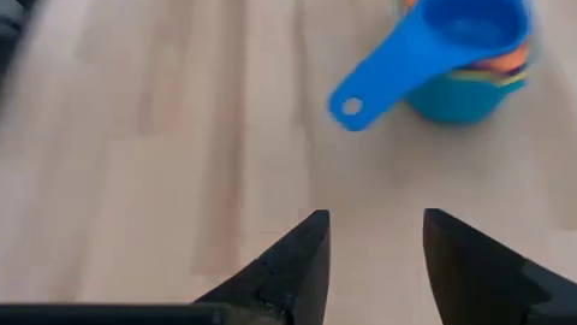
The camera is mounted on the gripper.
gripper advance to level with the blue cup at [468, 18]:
17.1 cm
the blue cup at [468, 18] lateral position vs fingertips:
Right 7.3 cm
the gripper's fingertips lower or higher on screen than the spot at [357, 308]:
Higher
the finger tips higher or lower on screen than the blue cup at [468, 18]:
Lower
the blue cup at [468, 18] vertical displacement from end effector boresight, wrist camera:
Up 5.2 cm
